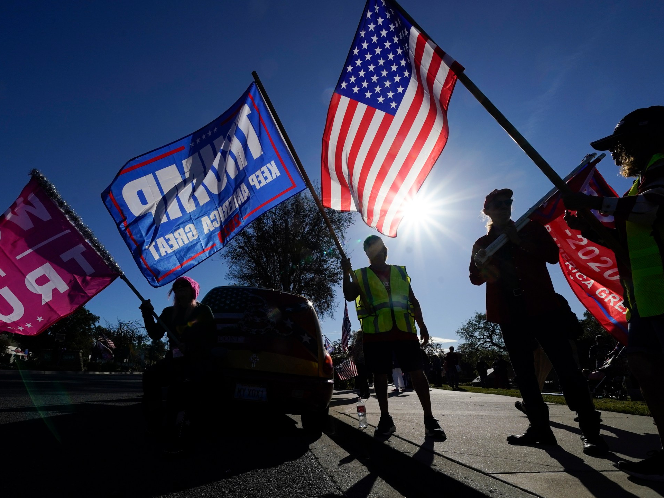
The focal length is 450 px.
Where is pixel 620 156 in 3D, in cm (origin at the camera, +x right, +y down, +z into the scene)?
(162, -52, 259)

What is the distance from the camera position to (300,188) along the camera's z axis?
5404 millimetres

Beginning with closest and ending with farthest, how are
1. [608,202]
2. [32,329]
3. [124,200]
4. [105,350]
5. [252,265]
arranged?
[608,202], [32,329], [124,200], [252,265], [105,350]

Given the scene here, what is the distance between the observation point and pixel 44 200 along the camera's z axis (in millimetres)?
4269

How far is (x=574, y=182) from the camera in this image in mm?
5988

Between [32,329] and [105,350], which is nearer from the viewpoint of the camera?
[32,329]

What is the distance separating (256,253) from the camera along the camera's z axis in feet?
99.3

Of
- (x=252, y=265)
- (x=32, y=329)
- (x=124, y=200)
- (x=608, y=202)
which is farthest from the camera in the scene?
(x=252, y=265)

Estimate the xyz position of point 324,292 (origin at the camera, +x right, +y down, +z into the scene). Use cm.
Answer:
(-58, 309, 3186)

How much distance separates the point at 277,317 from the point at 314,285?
89.2 feet

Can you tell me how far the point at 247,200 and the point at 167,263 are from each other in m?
1.20

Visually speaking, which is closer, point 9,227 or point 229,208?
point 9,227

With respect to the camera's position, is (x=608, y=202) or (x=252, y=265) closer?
(x=608, y=202)

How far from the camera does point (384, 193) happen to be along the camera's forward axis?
15.4ft

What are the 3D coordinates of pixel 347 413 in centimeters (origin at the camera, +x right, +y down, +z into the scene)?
(19, 208, 571)

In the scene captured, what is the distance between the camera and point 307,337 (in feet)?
14.6

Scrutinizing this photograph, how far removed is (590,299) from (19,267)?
21.5ft

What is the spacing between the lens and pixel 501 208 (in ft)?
11.8

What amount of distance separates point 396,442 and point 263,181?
3406 millimetres

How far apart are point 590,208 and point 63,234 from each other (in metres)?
4.38

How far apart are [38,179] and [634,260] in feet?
15.8

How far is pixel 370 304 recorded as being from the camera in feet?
14.1

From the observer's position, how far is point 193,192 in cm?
550
